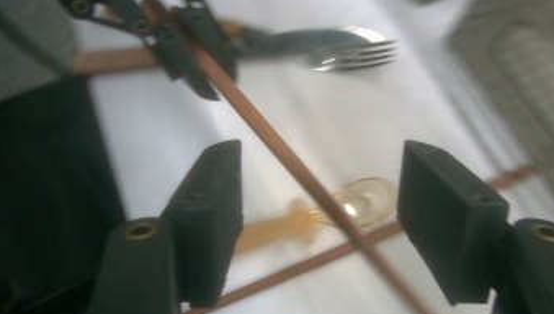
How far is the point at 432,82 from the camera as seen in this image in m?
0.226

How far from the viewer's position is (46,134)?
10.45 inches

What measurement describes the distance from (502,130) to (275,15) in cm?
16.6

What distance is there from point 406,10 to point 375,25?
26 millimetres

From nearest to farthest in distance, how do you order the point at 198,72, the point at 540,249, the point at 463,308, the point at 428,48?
the point at 540,249, the point at 198,72, the point at 463,308, the point at 428,48

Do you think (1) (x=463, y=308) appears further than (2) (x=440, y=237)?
Yes

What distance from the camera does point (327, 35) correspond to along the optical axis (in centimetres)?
23.6

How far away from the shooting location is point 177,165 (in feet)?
0.712

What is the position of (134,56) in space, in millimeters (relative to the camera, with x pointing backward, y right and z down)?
(-235, -94, -67)

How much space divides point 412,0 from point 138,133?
20.6 cm

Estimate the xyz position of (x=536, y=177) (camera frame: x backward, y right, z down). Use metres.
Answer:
(-0.209, 0.157, 0.012)

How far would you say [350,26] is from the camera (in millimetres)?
237

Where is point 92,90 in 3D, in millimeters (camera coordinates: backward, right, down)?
(-232, -120, -43)

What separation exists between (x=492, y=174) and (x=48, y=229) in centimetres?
27.3

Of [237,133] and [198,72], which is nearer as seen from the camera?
[198,72]

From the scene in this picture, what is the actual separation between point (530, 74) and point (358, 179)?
0.117m

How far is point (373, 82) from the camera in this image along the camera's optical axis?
22.7 centimetres

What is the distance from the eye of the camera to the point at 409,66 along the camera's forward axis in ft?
0.753

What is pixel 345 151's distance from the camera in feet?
0.711

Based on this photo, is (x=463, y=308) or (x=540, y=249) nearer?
(x=540, y=249)

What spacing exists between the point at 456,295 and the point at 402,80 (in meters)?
0.179

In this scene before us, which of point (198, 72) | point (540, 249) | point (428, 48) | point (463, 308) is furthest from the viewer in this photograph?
point (428, 48)

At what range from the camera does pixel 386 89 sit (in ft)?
0.741
